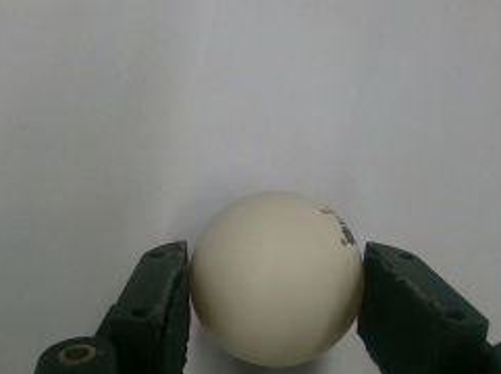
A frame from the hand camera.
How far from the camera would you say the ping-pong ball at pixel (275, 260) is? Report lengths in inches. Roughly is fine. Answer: 3 inches.
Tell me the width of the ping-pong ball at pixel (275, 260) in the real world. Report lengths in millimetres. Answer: 34 millimetres.
